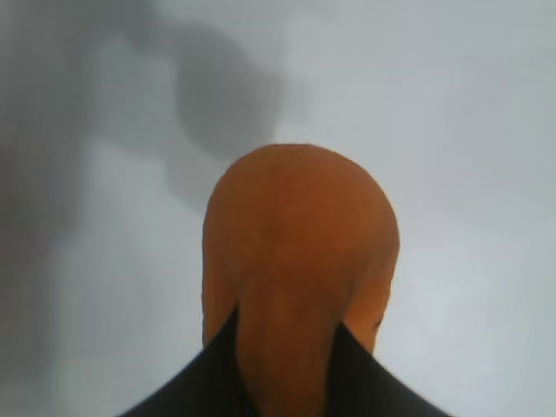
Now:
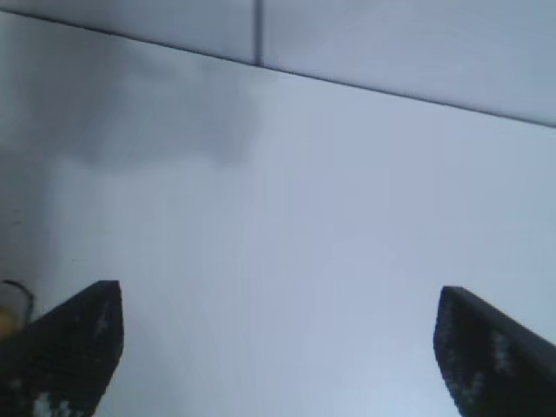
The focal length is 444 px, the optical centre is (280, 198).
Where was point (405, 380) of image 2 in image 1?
[458, 294]
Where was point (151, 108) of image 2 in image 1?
[276, 34]
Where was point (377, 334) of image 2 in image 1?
[439, 250]
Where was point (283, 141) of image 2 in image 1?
[383, 77]
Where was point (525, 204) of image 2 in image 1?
out of view
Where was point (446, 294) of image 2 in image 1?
on the gripper
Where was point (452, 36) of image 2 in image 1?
out of view
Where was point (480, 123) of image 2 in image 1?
out of view
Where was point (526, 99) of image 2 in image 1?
out of view
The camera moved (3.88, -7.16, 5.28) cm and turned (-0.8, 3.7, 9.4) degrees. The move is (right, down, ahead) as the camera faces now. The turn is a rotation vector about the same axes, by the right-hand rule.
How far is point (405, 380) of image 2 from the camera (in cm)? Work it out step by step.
Same point in image 1: (458, 294)
Lens distortion: small
With the camera's turn undone = (458, 294) rotated by (0.8, -3.7, -9.4) degrees = (438, 258)
Parallax in y = 258 - 380 = -122 px
Pixels from centre = 258 - 198 = 60 px
Depth = (focal length * move down - pixels from centre * move ahead) / parallax = (444 * (-7.16) - 60 * 5.28) / (-122) = (-3179.04 - 316.8) / (-122) = -3495.84 / (-122) = 28.7 cm
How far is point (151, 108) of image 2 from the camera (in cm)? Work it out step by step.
Same point in image 1: (276, 34)
Lens distortion: small
With the camera's turn undone = (276, 34) rotated by (0.8, -3.7, -9.4) degrees = (220, 31)
Parallax in y = 31 - 108 = -77 px
Pixels from centre = 31 - 198 = -167 px
Depth = (focal length * move down - pixels from centre * move ahead) / parallax = (444 * (-7.16) - (-167) * 5.28) / (-77) = (-3179.04 - (-881.76)) / (-77) = -2297.28 / (-77) = 29.8 cm
